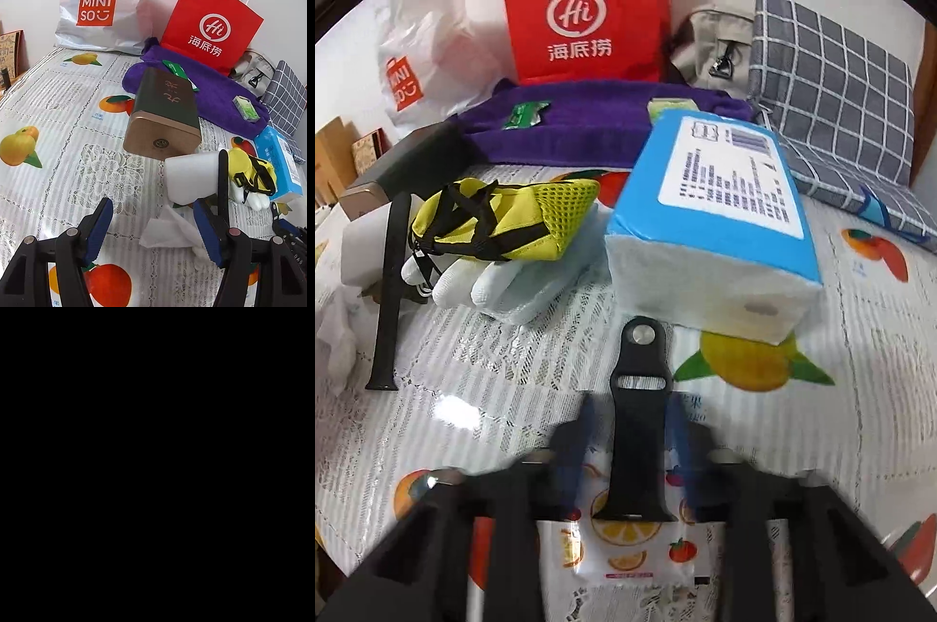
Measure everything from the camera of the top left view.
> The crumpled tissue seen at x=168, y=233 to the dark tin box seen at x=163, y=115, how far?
Best guess: 12.6 cm.
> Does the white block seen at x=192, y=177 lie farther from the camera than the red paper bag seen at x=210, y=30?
no
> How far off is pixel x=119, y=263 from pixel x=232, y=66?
roughly 52.4 cm
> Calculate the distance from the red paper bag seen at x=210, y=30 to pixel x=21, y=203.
Looks like 50.4 cm.
